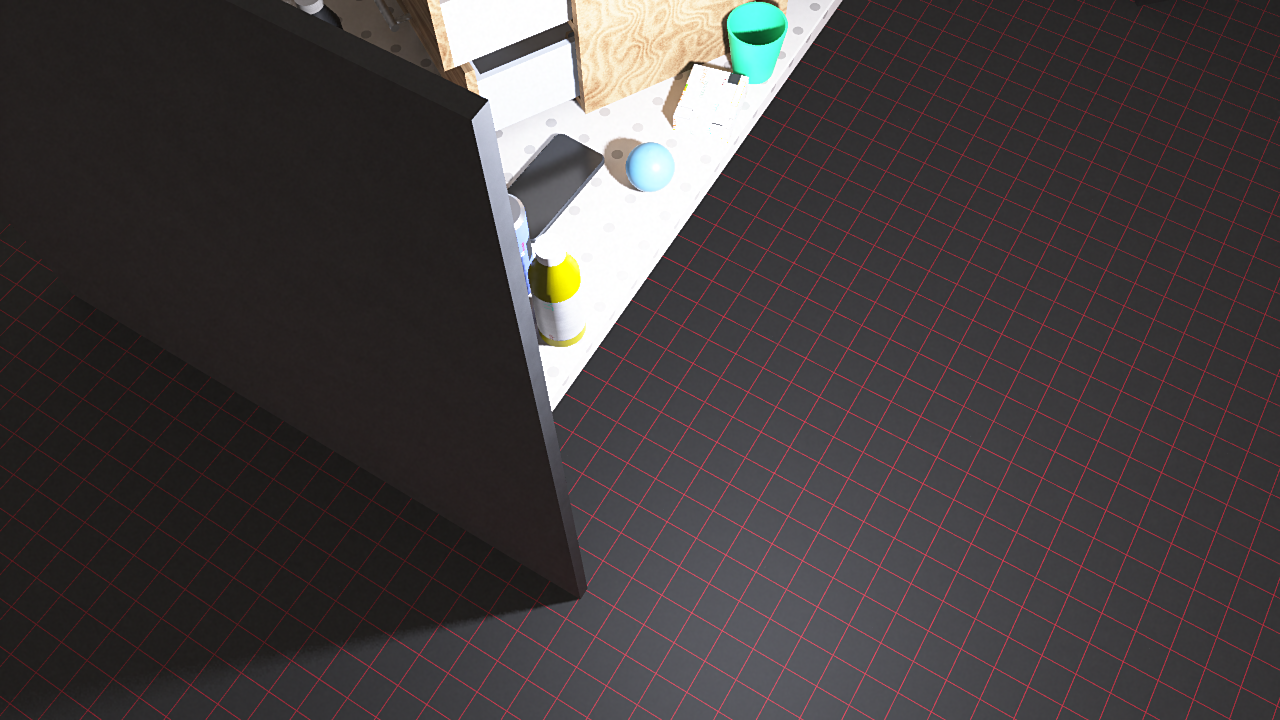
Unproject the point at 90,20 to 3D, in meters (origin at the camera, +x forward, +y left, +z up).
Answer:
(0.966, 0.467, 0.288)

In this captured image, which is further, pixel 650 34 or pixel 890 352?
pixel 890 352

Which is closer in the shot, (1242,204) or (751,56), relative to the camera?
(751,56)

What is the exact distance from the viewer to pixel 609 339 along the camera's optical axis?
1954 mm

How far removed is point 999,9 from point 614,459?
1240 mm

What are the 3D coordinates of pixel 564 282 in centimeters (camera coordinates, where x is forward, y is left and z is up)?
(112.1, 7.4, 7.6)

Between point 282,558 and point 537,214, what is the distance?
0.812m

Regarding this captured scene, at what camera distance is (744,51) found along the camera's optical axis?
133.2 centimetres

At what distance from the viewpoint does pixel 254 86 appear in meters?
0.891

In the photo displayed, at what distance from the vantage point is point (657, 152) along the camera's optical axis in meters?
1.274

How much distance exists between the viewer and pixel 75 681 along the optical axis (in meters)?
1.697

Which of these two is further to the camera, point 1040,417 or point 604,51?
point 1040,417

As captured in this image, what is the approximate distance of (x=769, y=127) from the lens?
7.094 feet

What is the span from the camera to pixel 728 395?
190.0 centimetres

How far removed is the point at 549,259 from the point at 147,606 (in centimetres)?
105.4

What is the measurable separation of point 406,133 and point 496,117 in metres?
0.529

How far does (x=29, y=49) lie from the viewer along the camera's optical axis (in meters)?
1.108
